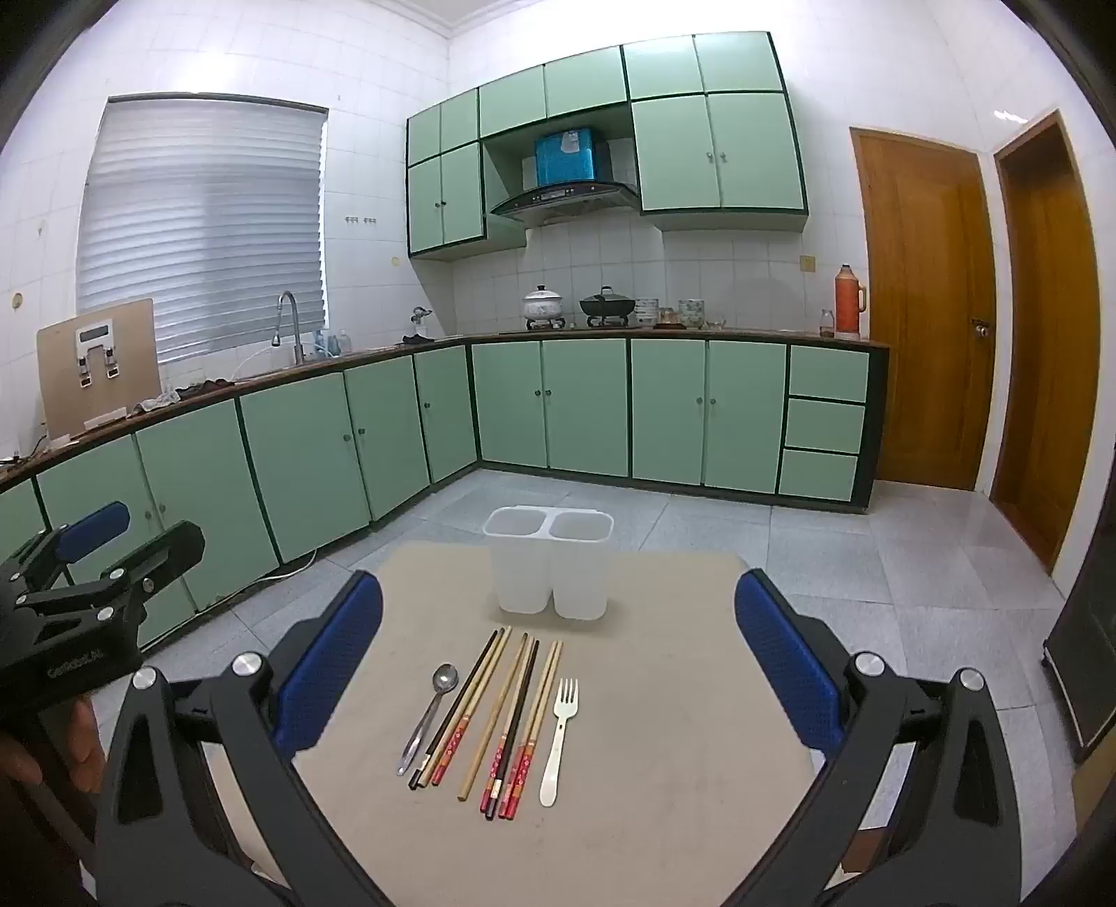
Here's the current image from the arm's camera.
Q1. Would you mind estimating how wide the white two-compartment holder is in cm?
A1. It measures about 13.8 centimetres.

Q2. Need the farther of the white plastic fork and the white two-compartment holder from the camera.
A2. Looks like the white two-compartment holder.

